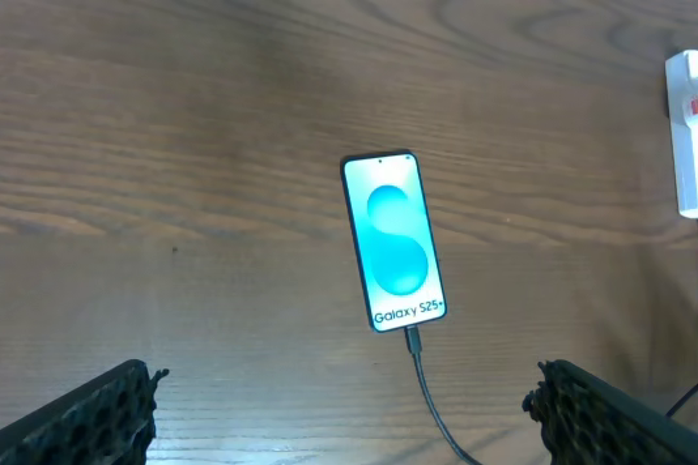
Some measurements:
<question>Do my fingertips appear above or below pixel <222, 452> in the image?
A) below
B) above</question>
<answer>B)</answer>
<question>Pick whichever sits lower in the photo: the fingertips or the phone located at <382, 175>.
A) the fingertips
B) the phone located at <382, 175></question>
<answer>A)</answer>
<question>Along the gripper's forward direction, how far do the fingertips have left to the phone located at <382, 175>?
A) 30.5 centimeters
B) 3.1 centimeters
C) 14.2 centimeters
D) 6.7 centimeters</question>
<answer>A)</answer>
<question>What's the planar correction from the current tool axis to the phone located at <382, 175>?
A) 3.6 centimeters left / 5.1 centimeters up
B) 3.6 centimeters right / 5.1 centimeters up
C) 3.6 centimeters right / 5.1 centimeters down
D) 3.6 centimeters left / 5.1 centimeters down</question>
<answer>C)</answer>
